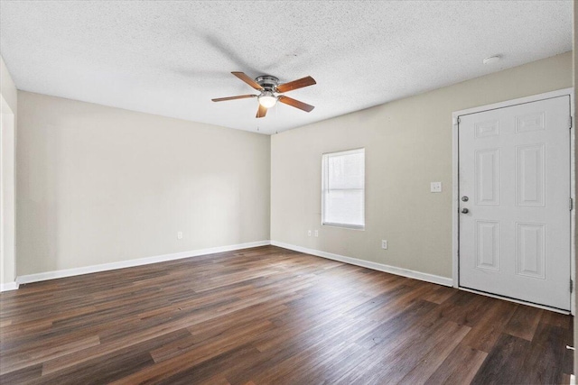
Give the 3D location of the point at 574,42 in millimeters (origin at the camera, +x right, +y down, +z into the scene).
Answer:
(1136, -596, 1052)

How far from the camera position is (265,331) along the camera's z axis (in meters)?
2.24

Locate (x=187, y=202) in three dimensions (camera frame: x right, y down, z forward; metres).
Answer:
(-1.88, 0.18, 4.90)

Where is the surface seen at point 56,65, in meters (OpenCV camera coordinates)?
(-2.47, -1.35, 2.81)

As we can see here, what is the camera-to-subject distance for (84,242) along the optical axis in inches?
153

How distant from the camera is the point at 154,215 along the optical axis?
178 inches

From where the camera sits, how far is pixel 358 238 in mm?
4348

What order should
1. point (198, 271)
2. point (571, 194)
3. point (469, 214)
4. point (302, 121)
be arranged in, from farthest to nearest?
point (302, 121), point (198, 271), point (469, 214), point (571, 194)

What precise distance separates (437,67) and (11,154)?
202 inches

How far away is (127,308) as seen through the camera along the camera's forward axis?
2684 millimetres

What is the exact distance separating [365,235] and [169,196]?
3431mm

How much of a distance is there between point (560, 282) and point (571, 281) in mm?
77

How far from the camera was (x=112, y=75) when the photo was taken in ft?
9.96

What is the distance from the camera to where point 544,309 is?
2607mm

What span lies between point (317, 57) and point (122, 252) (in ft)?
13.3

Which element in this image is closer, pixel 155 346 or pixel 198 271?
pixel 155 346

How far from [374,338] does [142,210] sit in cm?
396

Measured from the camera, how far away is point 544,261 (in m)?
2.66

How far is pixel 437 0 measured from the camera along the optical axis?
1882mm

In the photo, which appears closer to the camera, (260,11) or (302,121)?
(260,11)

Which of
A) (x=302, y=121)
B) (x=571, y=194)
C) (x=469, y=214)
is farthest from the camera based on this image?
(x=302, y=121)

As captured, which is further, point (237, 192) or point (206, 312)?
point (237, 192)

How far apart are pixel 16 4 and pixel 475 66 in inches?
160
